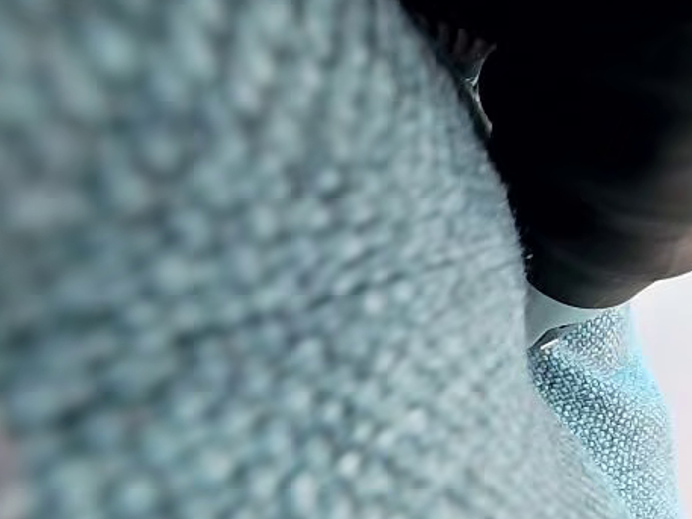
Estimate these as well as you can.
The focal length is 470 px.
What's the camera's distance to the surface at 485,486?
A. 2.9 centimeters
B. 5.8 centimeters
B
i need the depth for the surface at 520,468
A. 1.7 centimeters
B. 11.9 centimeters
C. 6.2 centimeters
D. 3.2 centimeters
C
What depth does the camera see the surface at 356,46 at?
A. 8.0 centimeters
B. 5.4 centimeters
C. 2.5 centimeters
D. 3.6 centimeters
B
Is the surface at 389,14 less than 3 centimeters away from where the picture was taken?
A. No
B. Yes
A
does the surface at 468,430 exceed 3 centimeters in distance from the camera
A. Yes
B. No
A
